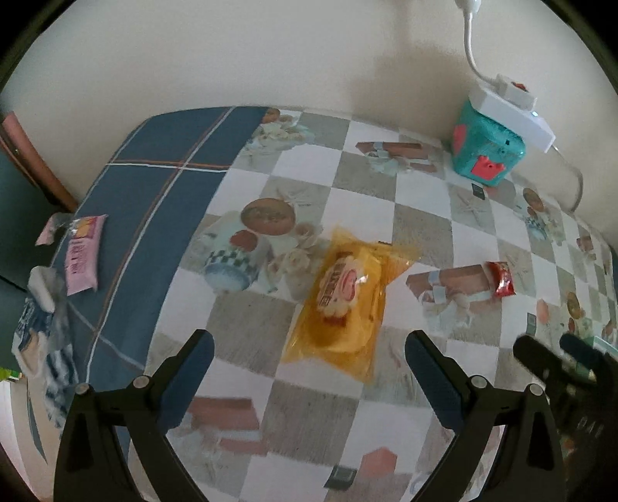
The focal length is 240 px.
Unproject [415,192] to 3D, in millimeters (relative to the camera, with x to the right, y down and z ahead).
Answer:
(117, -79, 229)

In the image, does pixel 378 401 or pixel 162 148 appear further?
pixel 162 148

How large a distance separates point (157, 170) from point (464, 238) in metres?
0.38

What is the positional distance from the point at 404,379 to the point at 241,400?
0.415ft

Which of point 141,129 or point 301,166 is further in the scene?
point 141,129

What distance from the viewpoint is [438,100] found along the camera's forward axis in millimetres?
219

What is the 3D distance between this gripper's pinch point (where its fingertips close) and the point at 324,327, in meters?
0.01

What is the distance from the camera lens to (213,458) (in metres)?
0.13

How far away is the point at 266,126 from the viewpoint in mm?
272

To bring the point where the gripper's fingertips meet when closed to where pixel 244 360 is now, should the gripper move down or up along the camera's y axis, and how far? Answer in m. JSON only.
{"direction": "down", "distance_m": 0.038}

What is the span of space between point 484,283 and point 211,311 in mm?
254

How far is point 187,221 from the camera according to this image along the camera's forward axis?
21.8 cm

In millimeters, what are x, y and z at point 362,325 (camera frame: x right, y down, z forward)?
(32, 36, 136)

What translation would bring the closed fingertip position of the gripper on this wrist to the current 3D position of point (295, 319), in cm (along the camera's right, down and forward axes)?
(-0.9, 0.7, 5.0)

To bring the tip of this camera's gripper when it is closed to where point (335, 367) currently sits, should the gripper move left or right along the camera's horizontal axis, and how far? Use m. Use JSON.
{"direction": "right", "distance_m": 0.021}

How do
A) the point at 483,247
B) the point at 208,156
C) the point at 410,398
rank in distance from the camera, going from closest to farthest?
the point at 410,398 < the point at 483,247 < the point at 208,156

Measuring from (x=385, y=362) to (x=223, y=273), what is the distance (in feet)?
0.50

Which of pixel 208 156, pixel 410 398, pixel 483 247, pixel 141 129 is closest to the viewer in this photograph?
pixel 410 398

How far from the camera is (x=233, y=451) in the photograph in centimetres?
13.7

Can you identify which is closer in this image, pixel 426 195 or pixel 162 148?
pixel 426 195

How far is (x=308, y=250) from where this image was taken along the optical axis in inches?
7.98

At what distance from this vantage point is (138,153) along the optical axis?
277 millimetres

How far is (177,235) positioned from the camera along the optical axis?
212mm

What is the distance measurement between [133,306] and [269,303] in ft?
0.46

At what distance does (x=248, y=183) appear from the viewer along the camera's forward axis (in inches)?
9.20

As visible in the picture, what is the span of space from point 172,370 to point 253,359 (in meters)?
0.10

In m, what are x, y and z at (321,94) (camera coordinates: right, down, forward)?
(0.019, -0.235, 0.266)
